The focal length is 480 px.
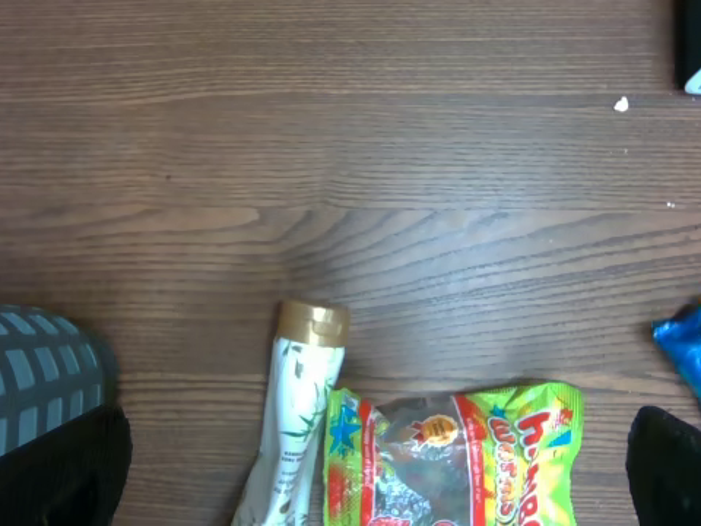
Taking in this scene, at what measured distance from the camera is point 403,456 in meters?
0.306

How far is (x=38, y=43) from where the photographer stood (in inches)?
14.73

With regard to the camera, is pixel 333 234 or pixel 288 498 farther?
pixel 333 234

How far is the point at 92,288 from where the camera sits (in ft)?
1.181

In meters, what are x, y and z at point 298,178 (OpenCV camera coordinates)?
(-0.039, -0.063, 0.360)

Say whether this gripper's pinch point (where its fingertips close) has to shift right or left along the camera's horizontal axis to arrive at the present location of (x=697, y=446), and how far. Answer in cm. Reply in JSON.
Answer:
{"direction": "right", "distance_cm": 4.7}

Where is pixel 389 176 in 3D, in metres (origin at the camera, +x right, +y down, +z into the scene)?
(0.029, -0.065, 0.357)

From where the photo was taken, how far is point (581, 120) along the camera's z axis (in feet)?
1.162

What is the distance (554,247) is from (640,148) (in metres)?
0.103

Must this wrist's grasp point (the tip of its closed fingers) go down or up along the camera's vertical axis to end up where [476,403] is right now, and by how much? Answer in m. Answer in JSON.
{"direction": "down", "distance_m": 0.063}

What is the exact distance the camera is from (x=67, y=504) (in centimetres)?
8.7

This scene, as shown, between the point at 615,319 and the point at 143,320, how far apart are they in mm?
351

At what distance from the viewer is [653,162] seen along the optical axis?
13.78 inches

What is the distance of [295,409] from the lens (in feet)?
0.978

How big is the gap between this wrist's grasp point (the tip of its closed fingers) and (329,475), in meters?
0.254

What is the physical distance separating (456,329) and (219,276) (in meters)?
0.180

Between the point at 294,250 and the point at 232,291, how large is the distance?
2.14 inches

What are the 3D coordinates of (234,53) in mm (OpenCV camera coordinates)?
(-89, -161, 368)

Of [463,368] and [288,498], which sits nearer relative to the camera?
[288,498]

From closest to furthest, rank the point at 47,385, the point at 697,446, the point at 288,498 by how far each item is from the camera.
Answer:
the point at 697,446, the point at 47,385, the point at 288,498

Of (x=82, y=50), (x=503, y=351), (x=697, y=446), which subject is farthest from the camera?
(x=82, y=50)

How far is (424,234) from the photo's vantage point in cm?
35.3

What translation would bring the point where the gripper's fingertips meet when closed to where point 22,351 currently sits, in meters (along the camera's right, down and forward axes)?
(-0.168, 0.010, 0.149)

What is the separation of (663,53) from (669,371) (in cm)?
24.6

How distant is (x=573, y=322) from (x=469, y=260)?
0.090 meters

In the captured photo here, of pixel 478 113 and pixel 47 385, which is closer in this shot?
pixel 47 385

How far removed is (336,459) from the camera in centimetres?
31.9
